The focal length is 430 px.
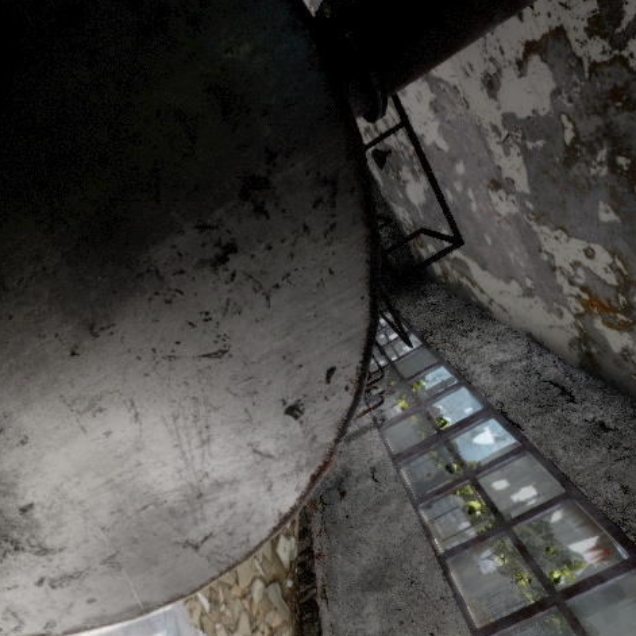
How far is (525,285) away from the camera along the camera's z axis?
9.36 metres

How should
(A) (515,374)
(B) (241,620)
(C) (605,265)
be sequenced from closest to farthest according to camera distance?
1. (B) (241,620)
2. (C) (605,265)
3. (A) (515,374)

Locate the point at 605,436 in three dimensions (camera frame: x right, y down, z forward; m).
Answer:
(4.83, 2.03, 7.48)

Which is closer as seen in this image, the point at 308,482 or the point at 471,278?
the point at 308,482

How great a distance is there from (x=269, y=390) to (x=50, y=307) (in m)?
0.93

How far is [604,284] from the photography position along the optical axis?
678 cm

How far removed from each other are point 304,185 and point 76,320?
40.8 inches

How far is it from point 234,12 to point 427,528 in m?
8.16

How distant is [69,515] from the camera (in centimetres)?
192

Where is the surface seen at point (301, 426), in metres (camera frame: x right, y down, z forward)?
(-0.08, 0.49, 1.93)

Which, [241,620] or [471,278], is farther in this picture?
[471,278]

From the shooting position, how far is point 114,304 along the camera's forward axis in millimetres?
1666

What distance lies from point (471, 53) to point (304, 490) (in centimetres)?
705

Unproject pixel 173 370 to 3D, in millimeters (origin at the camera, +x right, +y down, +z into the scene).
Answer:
(-612, 224, 1776)

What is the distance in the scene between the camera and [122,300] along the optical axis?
65.6 inches

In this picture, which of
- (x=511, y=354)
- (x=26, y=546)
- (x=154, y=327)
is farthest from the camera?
(x=511, y=354)

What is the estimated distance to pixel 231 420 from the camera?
1878 mm

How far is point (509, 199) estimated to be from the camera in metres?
8.03

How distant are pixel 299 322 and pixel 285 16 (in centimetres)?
105

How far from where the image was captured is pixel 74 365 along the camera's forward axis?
5.63 feet

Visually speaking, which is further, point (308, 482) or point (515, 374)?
point (515, 374)

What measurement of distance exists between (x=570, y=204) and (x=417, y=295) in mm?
10104

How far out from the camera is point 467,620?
6.05 meters
